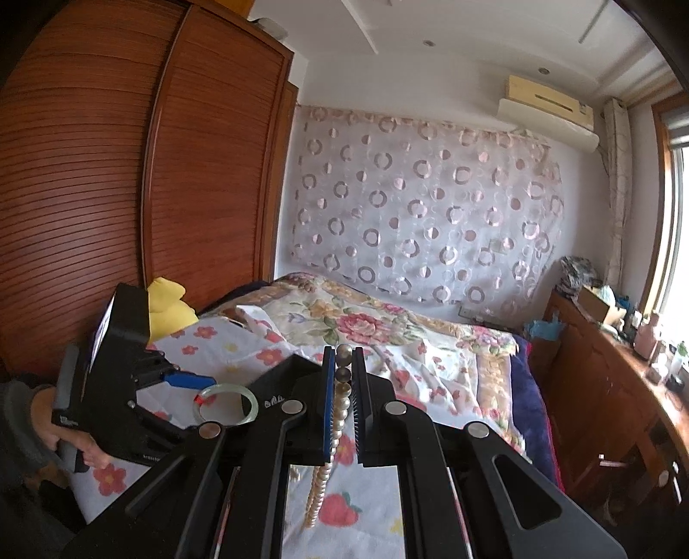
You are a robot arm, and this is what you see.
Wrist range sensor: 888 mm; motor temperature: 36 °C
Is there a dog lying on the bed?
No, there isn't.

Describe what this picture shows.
A black gripper holds a string of pale beads over a bed with floral covers, in a bedroom with a large wooden wardrobe, a patterned curtain and a cluttered wooden desk, while a hand holds another black device at the left.

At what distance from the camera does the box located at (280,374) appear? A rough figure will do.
41 centimeters

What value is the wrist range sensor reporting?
The wrist range sensor reports 888 mm.

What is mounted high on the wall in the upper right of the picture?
An air conditioner

